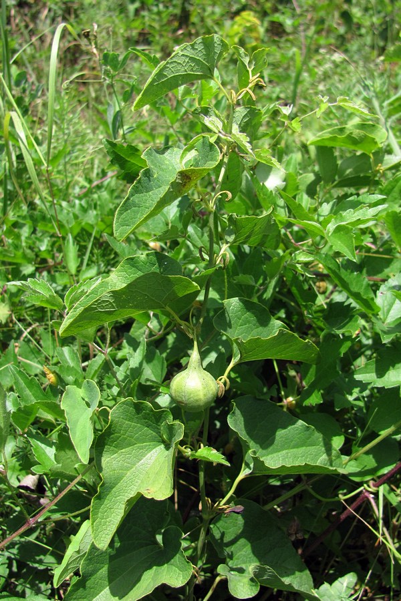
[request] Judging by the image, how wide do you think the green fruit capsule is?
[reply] About 0.023 m
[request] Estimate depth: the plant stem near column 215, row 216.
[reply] About 0.450 m
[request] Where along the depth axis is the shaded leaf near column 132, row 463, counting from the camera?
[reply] About 0.420 m
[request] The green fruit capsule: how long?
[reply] About 0.034 m
